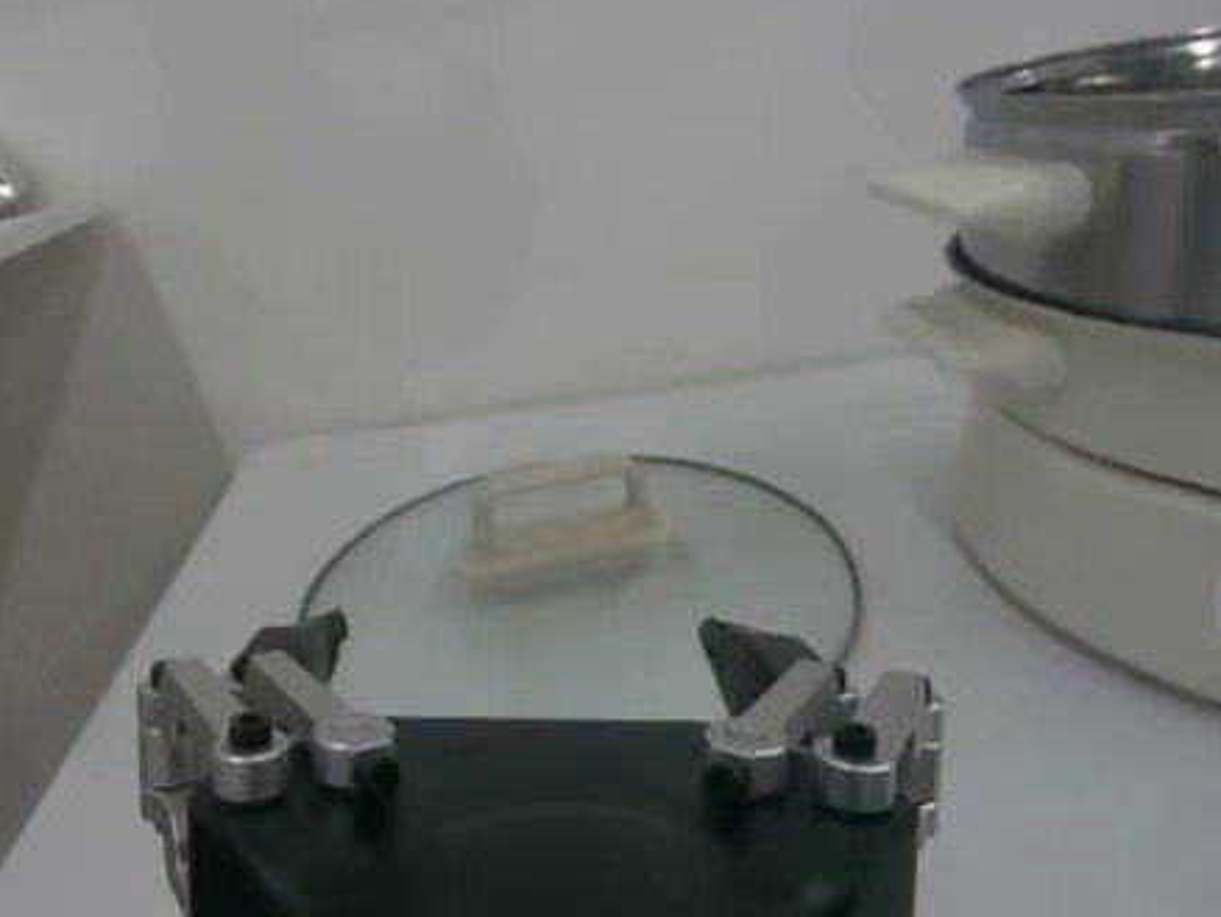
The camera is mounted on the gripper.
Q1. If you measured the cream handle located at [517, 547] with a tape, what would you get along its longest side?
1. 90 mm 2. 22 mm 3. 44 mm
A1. 1

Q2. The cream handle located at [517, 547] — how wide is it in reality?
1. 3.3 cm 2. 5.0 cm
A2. 2

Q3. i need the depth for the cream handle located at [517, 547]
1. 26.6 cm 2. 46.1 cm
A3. 2

